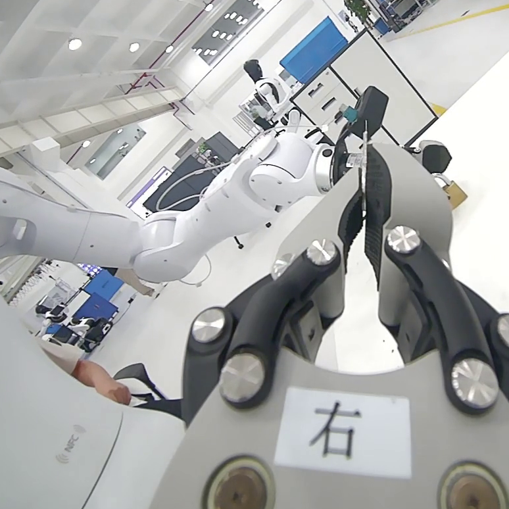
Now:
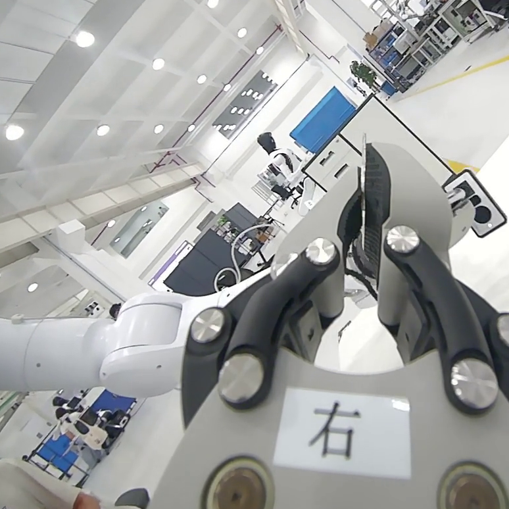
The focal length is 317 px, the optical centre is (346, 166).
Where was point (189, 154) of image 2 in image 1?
[167, 78]
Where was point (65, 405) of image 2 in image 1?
[48, 313]
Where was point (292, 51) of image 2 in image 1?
out of view
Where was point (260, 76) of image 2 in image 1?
out of view
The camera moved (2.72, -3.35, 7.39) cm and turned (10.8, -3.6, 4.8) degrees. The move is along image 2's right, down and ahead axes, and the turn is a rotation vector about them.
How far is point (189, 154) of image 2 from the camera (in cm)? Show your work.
In image 1: (167, 78)
Lens distortion: too large to triangulate
Estimated depth ≈ 712.8 cm
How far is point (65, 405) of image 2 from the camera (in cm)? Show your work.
In image 1: (48, 313)
Lens distortion: too large to triangulate
Estimated depth ≈ 431.3 cm
